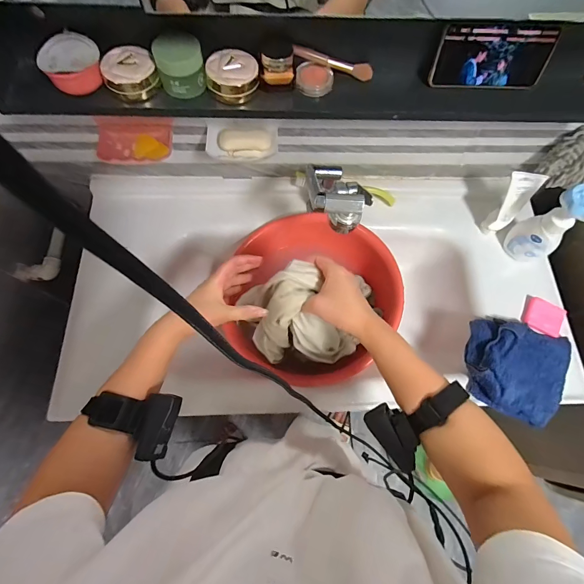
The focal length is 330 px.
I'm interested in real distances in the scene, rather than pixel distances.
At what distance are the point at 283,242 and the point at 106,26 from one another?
1.543 feet

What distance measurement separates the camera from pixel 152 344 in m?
0.393

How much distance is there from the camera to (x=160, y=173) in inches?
29.20

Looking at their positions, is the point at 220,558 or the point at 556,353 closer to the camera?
the point at 220,558

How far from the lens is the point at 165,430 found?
1.207 feet

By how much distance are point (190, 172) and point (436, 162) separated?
1.823ft

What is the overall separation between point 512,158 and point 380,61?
39.4 centimetres

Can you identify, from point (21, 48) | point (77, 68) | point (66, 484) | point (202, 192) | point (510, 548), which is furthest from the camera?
point (202, 192)

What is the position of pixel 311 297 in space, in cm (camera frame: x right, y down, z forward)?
(2.5, 0.7, 42.1)

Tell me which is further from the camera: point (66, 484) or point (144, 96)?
point (144, 96)

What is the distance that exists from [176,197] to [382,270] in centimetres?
50.3

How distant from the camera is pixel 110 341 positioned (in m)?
0.678

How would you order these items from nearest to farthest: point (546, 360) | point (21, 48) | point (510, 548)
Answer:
point (510, 548) → point (21, 48) → point (546, 360)

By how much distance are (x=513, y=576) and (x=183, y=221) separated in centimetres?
80.3

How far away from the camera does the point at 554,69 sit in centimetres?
56.2

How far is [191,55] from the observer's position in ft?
1.469

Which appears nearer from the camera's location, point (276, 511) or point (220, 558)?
point (220, 558)

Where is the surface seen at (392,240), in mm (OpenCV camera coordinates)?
(240, -122, 784)

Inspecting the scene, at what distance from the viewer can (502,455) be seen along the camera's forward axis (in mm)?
312

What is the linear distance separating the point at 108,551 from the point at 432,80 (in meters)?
0.674

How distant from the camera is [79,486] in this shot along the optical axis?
0.331 m

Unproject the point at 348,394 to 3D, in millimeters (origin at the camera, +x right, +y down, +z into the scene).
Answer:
(106, 193, 619)

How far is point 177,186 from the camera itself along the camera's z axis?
2.515 ft
